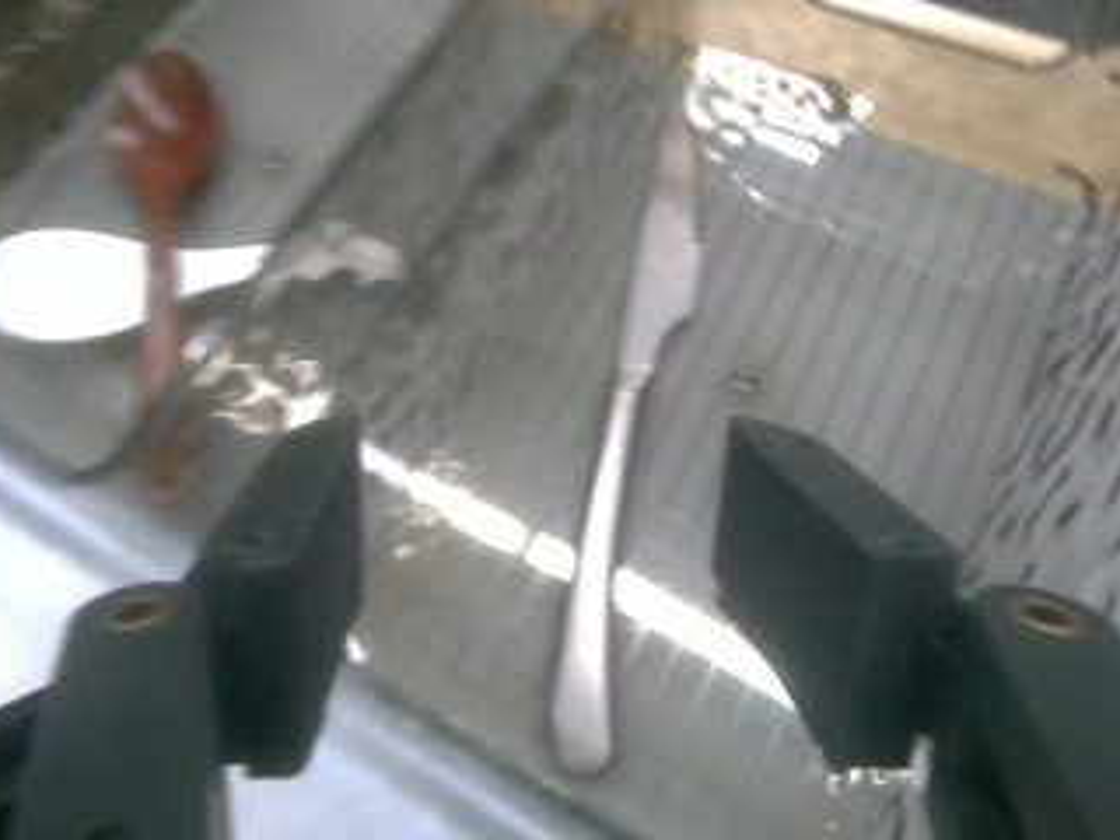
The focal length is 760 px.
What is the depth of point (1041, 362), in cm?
22.7
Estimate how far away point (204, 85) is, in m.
0.276
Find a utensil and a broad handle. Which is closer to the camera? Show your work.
Utensil: at (666, 271), depth ~ 25.0 cm
Broad handle: at (582, 680), depth ~ 20.3 cm
Compare the depths: 20.3 < 25.0
Answer: broad handle
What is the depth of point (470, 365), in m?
0.230
